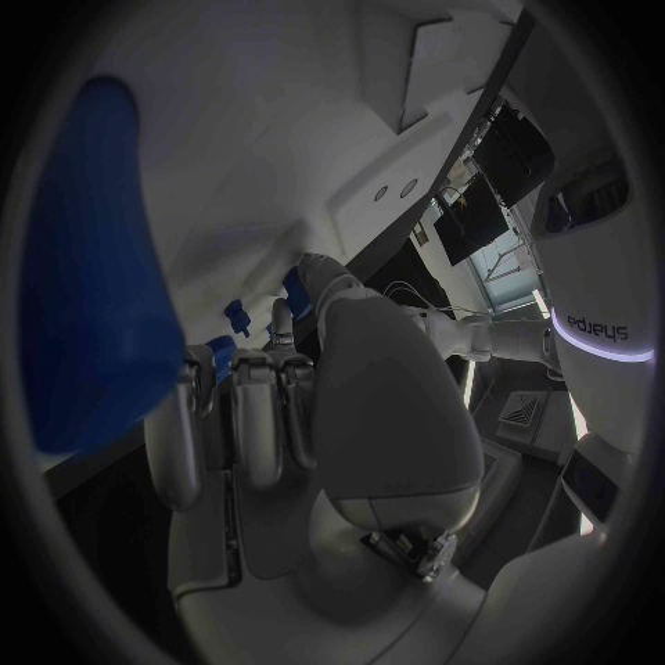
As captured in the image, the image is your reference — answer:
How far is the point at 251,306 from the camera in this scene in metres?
0.15

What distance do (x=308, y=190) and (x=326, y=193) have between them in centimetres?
1.7

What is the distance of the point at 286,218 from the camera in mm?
91

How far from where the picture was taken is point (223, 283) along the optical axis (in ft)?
0.31

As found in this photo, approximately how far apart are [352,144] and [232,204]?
0.203 ft

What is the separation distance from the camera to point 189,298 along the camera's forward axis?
3.13 inches

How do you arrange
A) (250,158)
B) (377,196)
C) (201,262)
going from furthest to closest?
(377,196)
(201,262)
(250,158)

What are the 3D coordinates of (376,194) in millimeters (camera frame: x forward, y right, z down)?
(121, 35, -82)

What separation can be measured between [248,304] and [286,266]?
44mm

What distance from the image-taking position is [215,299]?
101 millimetres

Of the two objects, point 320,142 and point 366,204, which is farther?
point 366,204

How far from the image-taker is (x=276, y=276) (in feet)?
0.40

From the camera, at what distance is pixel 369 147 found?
83 mm

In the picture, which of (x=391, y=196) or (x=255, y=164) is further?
(x=391, y=196)

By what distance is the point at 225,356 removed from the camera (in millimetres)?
147

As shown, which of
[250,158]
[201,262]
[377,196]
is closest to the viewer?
[250,158]

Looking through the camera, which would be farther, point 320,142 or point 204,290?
point 204,290

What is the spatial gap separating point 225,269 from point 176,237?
0.05 metres

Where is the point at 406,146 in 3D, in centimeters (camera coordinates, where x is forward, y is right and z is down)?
(9.5, 5.3, -10.1)

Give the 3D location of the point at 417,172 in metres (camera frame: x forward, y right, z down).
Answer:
(0.132, 0.080, -0.115)

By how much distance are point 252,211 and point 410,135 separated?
110mm

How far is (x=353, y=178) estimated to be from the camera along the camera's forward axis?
0.331ft

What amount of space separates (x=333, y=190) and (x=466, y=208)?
1340mm
